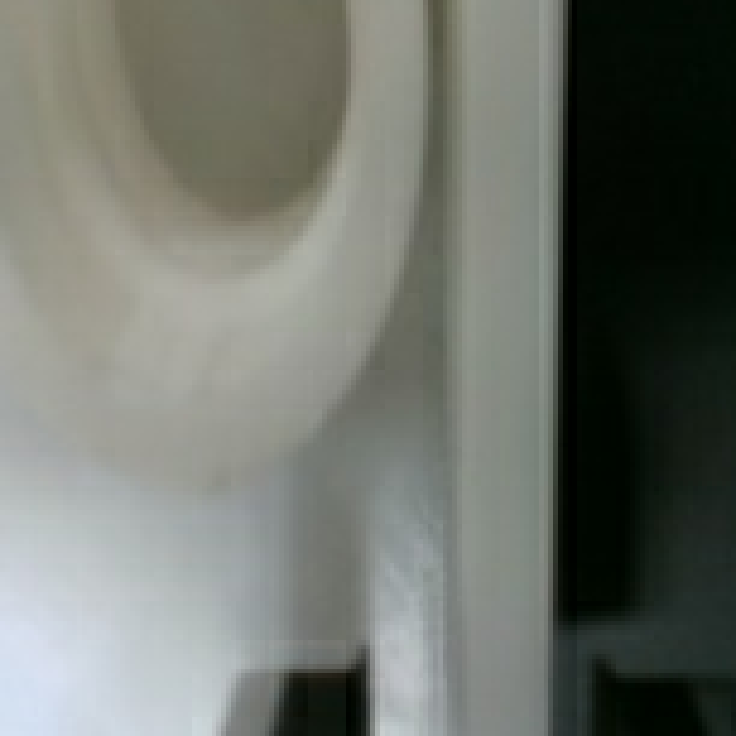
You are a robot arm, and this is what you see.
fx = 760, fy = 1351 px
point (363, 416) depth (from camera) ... 9 centimetres
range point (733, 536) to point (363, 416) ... 5 centimetres
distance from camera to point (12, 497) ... 9 centimetres
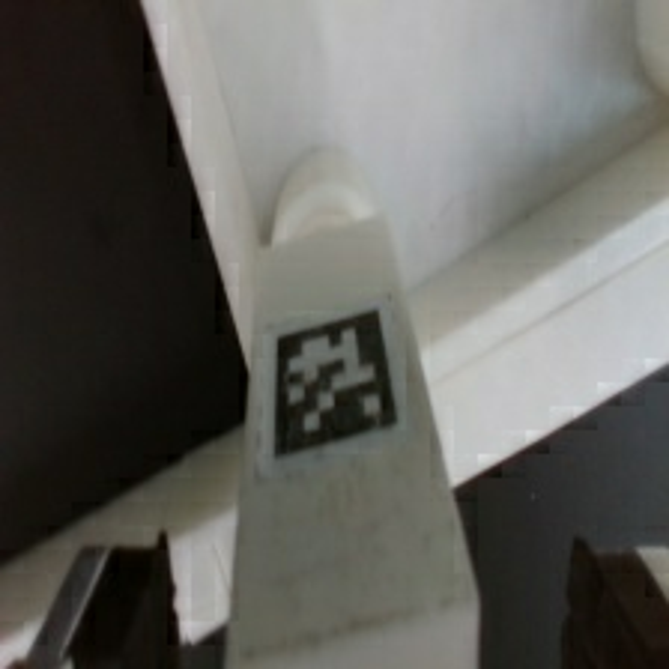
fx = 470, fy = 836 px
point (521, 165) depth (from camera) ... 15 centimetres
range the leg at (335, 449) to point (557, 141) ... 11 centimetres
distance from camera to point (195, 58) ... 12 centimetres
